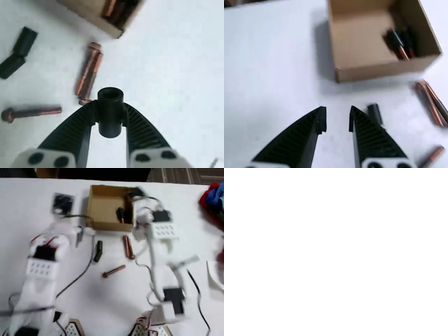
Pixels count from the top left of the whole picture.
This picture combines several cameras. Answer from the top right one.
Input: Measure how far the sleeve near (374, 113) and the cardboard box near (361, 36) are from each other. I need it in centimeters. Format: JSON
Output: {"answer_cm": 15.3}
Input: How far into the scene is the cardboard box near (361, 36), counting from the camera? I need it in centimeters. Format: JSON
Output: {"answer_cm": 32.8}
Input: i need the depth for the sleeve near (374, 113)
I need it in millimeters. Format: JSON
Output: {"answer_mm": 252}
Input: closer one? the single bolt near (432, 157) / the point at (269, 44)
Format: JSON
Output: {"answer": "single bolt near (432, 157)"}
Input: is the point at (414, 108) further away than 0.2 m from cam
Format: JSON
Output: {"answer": true}
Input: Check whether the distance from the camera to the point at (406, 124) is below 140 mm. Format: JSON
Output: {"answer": false}
